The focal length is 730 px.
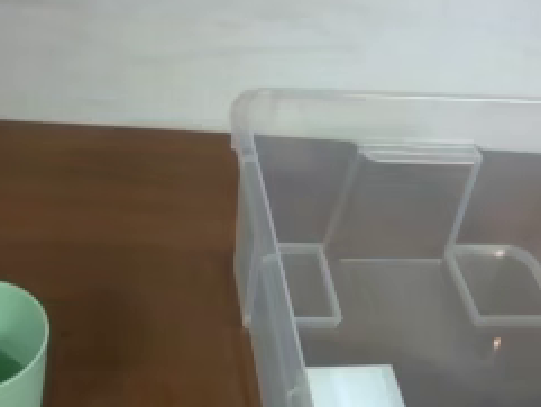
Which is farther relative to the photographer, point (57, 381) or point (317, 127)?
point (317, 127)

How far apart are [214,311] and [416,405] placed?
0.494 ft

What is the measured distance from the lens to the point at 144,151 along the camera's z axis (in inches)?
25.14

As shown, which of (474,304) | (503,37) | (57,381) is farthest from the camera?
(503,37)

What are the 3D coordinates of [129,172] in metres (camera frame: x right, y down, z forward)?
(-0.120, -0.026, 0.614)

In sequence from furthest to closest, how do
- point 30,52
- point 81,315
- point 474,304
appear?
point 30,52
point 474,304
point 81,315

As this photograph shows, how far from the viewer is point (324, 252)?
1.885 feet

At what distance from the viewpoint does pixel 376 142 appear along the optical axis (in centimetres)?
52.2

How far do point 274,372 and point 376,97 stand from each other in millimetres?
200

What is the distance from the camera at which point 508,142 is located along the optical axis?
539 millimetres

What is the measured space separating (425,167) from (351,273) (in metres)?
0.095

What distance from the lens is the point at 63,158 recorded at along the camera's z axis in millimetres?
614

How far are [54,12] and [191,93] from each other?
0.133 m

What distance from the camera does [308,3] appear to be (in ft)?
1.999

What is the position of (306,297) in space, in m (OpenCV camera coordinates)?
(0.025, 0.070, 0.538)

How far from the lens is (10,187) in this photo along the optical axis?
0.576 metres

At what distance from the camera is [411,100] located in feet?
1.657

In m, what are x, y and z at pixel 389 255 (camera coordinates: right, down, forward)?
(0.092, 0.042, 0.584)

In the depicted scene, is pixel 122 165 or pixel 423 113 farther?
pixel 122 165

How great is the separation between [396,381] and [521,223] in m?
0.180

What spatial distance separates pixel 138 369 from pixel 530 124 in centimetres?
31.7

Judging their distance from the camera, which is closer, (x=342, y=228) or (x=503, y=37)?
(x=342, y=228)

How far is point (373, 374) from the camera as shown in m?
0.494
